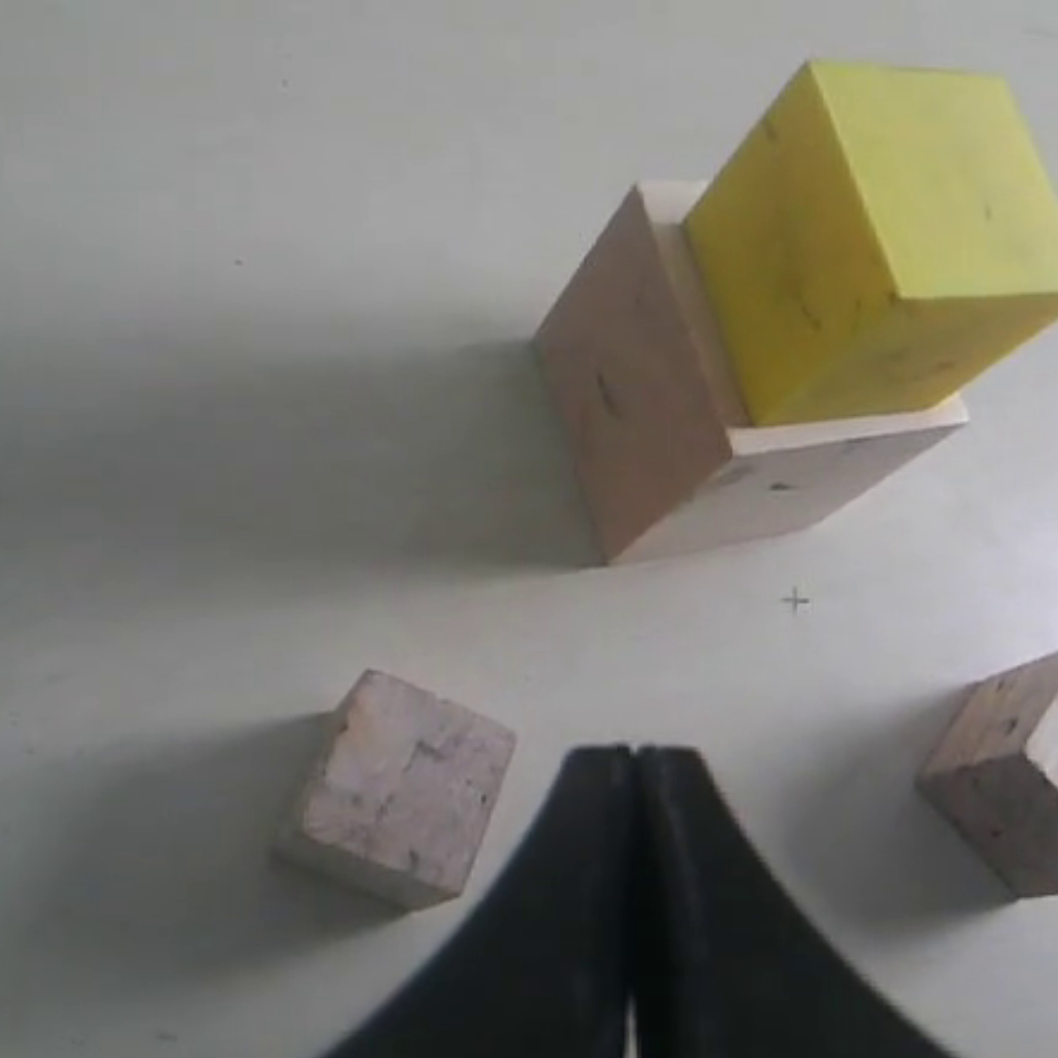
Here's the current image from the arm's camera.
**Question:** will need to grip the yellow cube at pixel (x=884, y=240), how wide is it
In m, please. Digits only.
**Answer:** 0.081

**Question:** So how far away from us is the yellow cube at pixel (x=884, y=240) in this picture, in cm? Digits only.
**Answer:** 24.2

